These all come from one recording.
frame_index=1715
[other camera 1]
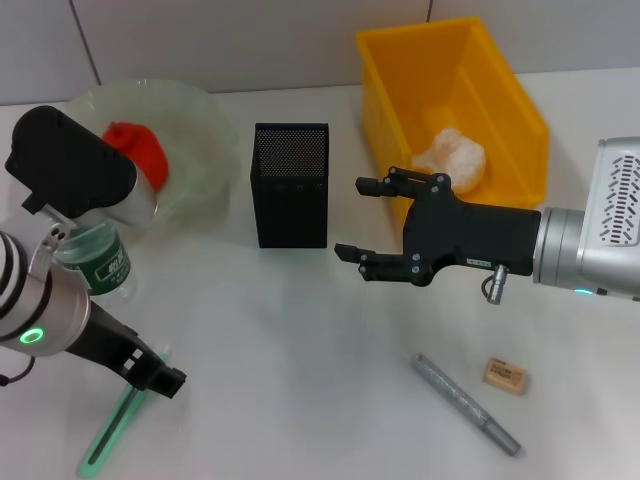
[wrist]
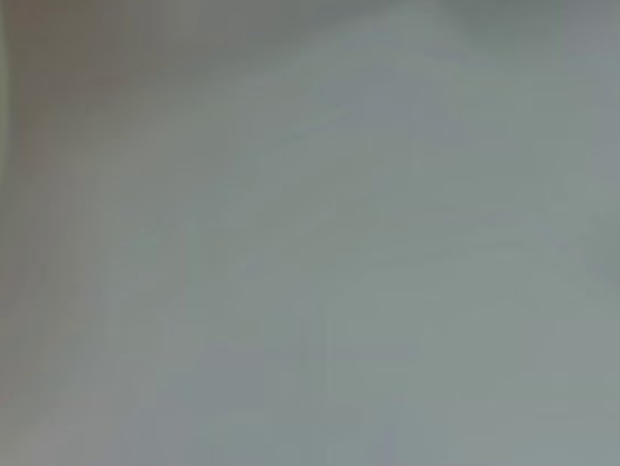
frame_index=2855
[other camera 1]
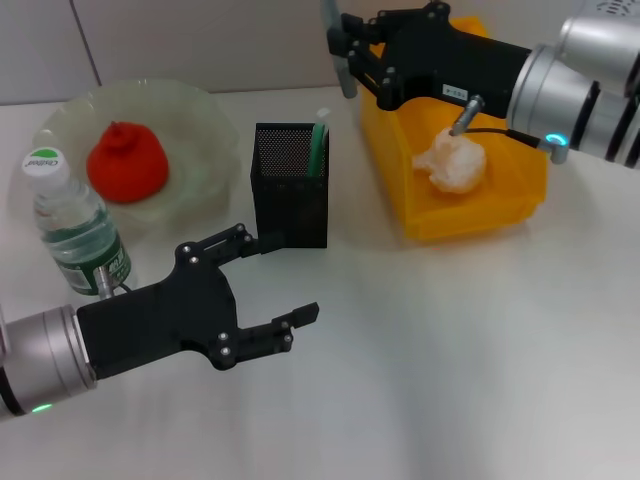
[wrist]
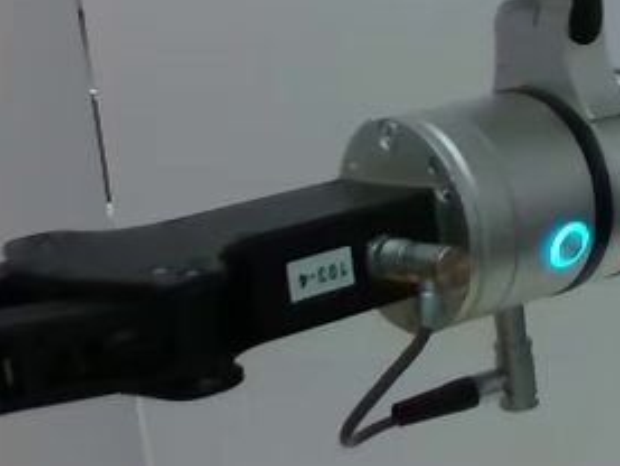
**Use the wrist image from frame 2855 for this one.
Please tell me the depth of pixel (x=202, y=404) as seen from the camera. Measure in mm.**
837

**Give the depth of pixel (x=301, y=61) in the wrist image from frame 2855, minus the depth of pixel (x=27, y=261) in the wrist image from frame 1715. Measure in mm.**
559

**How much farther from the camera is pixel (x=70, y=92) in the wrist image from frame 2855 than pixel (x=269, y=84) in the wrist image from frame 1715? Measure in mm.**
567

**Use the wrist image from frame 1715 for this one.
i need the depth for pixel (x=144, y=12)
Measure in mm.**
268

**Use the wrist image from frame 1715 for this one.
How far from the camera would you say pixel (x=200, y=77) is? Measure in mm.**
263

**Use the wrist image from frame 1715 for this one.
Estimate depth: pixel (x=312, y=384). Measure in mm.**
241

